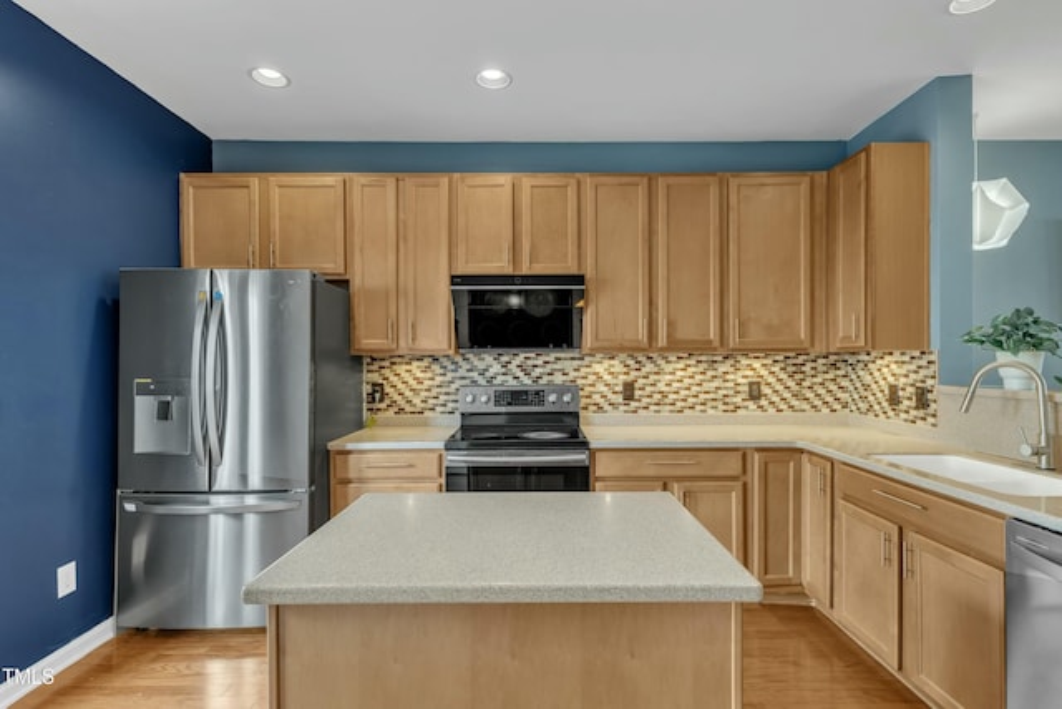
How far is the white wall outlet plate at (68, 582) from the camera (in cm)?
261.3
